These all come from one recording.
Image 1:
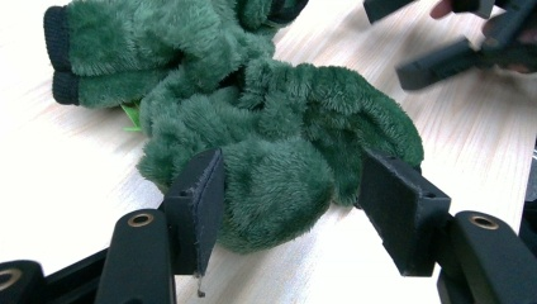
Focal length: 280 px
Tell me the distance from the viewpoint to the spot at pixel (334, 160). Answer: It's roughly 165 mm from the lens.
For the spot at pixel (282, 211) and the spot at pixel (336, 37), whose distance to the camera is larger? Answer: The spot at pixel (336, 37) is more distant.
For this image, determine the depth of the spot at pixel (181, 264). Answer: It's 74 mm away.
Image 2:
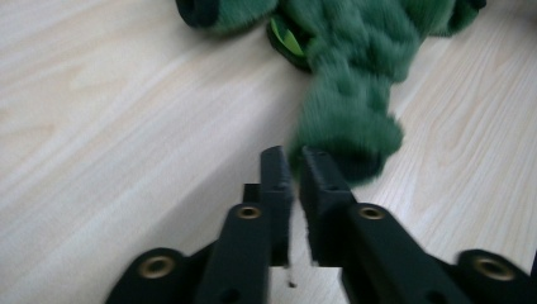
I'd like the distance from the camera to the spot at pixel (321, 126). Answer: Roughly 119 mm from the viewpoint.
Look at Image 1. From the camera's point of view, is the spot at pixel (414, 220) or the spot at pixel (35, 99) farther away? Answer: The spot at pixel (35, 99).
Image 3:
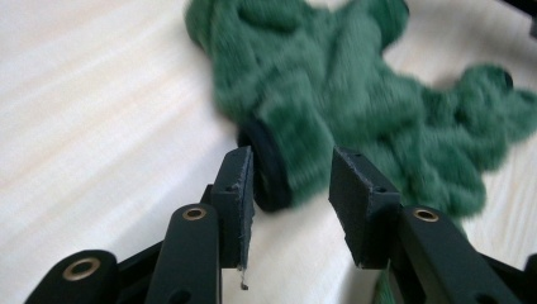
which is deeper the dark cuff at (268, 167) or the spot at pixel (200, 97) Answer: The spot at pixel (200, 97) lies farther out.
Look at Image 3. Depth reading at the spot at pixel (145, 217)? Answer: Roughly 152 mm from the viewpoint.
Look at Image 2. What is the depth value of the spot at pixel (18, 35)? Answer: That's 148 mm.
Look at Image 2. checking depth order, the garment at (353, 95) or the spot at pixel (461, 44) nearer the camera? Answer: The garment at (353, 95) is nearer the lens.
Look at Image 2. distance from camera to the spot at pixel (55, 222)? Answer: Around 117 mm.
